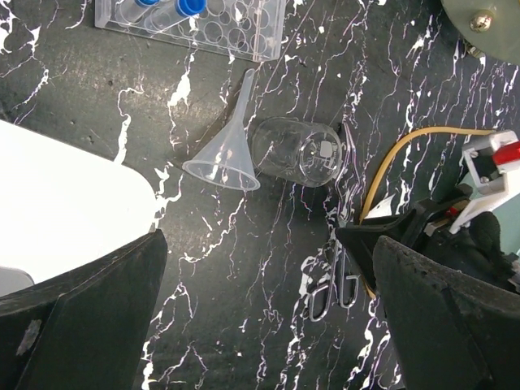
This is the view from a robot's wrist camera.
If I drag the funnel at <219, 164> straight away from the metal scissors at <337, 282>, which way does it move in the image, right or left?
left
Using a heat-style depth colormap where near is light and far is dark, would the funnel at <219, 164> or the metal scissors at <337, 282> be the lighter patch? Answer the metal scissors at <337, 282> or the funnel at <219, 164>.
the funnel
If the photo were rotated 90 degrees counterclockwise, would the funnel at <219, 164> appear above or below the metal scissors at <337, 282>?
below
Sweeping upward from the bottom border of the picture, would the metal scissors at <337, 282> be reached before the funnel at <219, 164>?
yes
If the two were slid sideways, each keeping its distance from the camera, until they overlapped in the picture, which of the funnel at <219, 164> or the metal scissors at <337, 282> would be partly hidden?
the metal scissors
